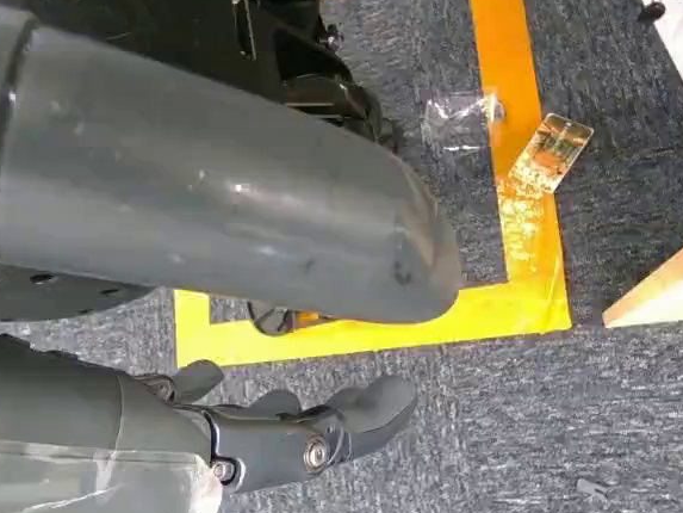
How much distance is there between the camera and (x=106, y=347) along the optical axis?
75.5 cm

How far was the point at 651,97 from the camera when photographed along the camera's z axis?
23.25 inches

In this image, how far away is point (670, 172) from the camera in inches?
22.49

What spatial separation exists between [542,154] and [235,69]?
19.00 inches

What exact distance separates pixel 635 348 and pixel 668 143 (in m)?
0.215

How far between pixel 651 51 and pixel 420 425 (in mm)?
479

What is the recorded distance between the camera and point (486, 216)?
619 mm

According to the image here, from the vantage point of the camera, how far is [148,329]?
738 millimetres

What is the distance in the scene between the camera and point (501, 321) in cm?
59.4

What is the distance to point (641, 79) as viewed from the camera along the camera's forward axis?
597mm

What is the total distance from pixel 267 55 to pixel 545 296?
1.483 feet

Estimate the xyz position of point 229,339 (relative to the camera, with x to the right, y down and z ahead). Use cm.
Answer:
(-15.4, 11.4, 69.4)

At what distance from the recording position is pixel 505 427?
574 millimetres

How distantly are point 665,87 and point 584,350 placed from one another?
11.43 inches

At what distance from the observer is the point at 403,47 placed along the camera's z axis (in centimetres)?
69.1

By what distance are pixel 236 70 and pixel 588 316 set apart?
486 mm

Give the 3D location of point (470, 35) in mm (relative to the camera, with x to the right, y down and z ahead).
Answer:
(158, -275, 667)

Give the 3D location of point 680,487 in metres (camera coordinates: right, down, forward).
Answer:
(0.319, 0.220, 0.525)
